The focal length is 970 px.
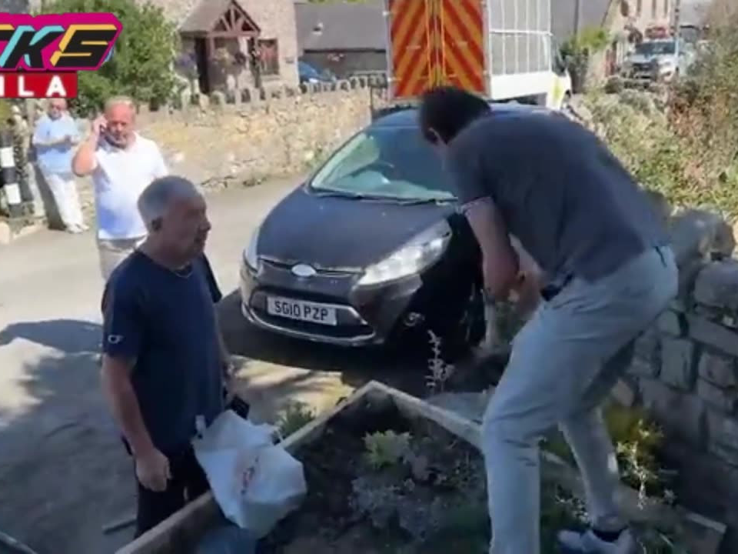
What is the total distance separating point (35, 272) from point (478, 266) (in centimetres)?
565

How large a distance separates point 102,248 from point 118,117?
2.87ft

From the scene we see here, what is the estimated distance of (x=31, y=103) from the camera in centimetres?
1270

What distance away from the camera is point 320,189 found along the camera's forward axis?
7.49 metres

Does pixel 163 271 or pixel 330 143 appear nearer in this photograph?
pixel 163 271

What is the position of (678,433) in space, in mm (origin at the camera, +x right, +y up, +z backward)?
(1407, -711, -4391)

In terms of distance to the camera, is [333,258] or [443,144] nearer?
[443,144]

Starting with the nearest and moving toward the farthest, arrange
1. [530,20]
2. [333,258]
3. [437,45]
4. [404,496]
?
1. [404,496]
2. [333,258]
3. [437,45]
4. [530,20]

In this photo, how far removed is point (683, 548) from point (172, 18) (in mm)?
26541

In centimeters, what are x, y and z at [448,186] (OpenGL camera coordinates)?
(56, 63, -682)

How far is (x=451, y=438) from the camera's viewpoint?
437 cm

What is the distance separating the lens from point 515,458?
3.04 metres

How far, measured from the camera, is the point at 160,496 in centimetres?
357

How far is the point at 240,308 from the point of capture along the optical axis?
8.20 m

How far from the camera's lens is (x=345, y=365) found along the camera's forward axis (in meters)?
6.76

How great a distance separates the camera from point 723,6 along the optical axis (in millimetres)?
9785

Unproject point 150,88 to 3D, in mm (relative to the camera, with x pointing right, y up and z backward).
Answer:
(-4319, 3730, -19381)

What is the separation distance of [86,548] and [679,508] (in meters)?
2.71

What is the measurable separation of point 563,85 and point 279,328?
467 inches

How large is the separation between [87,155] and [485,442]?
410 cm

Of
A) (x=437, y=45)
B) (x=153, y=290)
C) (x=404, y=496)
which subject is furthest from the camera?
(x=437, y=45)

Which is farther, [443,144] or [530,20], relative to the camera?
[530,20]

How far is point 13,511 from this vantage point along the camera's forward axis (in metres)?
5.00
